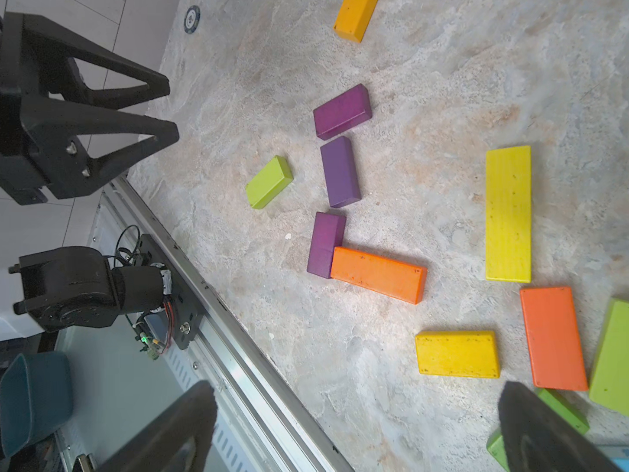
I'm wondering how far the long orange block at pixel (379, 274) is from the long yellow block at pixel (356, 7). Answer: 24.5 cm.
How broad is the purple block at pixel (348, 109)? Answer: 3.3 cm.
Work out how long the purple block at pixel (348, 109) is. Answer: 6.3 cm.
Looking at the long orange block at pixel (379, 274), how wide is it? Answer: 2.9 cm.
